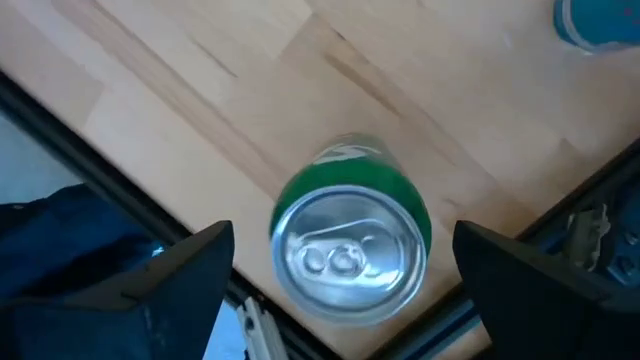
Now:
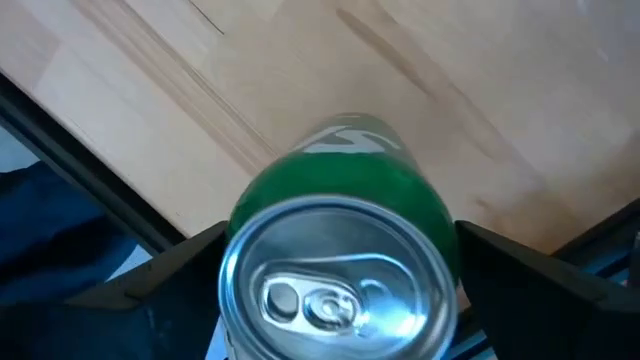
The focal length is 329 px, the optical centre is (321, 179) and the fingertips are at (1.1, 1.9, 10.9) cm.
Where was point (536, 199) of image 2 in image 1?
[493, 196]
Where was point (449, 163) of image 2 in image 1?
[424, 171]
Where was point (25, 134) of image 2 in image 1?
[71, 162]
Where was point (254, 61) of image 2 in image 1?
[262, 97]
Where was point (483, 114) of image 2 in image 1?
[445, 130]
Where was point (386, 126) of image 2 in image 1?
[371, 140]
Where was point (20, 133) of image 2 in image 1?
[65, 160]
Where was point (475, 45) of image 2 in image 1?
[435, 78]
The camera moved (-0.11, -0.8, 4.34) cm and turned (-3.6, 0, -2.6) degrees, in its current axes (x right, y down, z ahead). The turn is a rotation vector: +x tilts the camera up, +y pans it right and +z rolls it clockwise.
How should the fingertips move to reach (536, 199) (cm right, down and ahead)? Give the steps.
In image 1: (493, 196)
Lens distortion: small
Without the rotation = (493, 196) rotated by (3.6, 0, 2.6) degrees = (492, 183)
Parallax in x = 492 - 536 = -44 px
Pixels from centre = 492 - 321 = 171 px
Depth = (focal length * move right - pixels from centre * move ahead) / parallax = (329 * (-0.11) - 171 * 4.34) / (-44) = (-36.19 - 742.14) / (-44) = -778.33 / (-44) = 17.7 cm
Right of the camera = (x - centre x) * depth / focal length = (536 - 321) * 17.7 / 329 = 11.6 cm
Down from the camera = (y - centre y) * depth / focal length = (199 - 179) * 17.7 / 329 = 1.1 cm
Offset = (right, down, depth) - fingertips = (11.6, 1.1, 17.7) - (1.1, 1.9, 10.9) = (10.5, -0.8, 6.8) cm
Between the fingers? no
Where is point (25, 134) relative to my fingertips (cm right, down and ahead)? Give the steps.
In image 1: (71, 162)
Lens distortion: small
Without the rotation = (71, 162) rotated by (3.6, 0, 2.6) degrees = (71, 130)
Parallax in x = 71 - 25 = 46 px
Pixels from centre = 71 - 321 = -250 px
Depth = (focal length * move right - pixels from centre * move ahead) / parallax = (329 * (-0.11) - (-250) * 4.34) / 46 = (-36.19 - (-1085)) / 46 = 1048.81 / 46 = 22.8 cm
Right of the camera: about -20.8 cm
Down from the camera: about -3.1 cm
Offset = (right, down, depth) - fingertips = (-20.8, -3.1, 22.8) - (1.1, 1.9, 10.9) = (-21.9, -5.0, 11.9) cm
Between the fingers? no
